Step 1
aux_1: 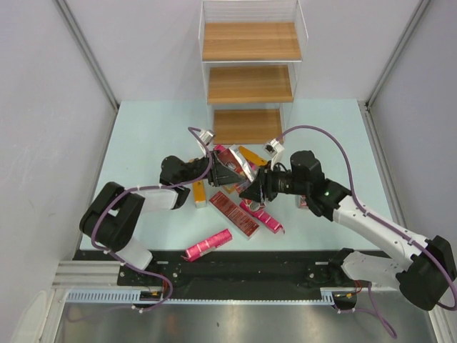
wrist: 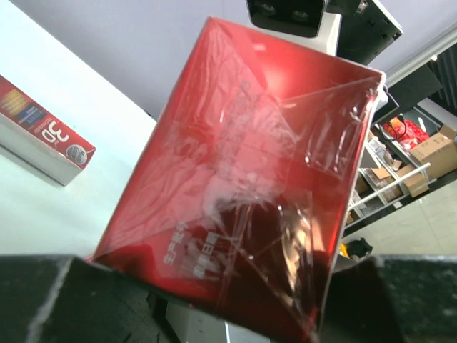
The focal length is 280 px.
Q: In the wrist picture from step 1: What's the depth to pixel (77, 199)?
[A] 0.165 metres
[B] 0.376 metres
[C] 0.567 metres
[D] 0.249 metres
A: B
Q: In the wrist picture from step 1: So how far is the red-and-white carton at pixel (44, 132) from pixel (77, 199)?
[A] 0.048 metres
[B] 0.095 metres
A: B
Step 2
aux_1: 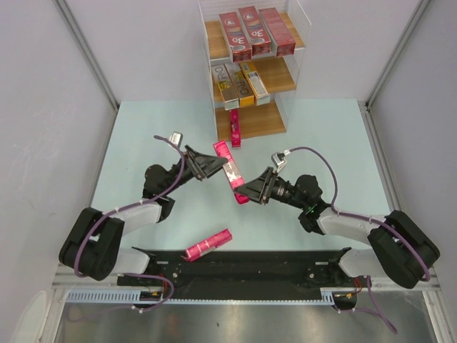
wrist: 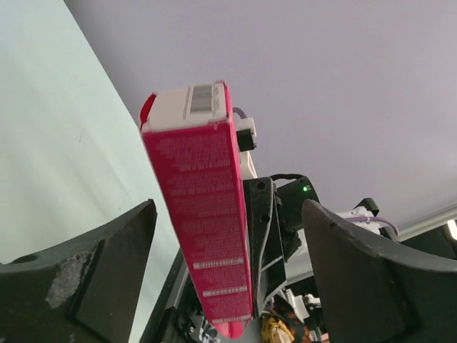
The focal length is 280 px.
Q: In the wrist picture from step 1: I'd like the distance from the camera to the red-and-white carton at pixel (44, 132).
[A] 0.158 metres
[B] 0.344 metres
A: B
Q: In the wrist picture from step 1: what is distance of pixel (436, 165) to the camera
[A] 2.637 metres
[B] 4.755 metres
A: A
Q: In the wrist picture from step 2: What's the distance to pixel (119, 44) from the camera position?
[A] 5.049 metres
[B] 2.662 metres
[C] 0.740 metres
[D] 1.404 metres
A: C
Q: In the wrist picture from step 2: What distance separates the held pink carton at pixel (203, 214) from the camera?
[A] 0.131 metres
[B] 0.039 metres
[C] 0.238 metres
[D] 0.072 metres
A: A
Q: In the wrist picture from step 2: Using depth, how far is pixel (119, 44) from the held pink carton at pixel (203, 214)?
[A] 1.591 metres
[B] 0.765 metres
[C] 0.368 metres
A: B
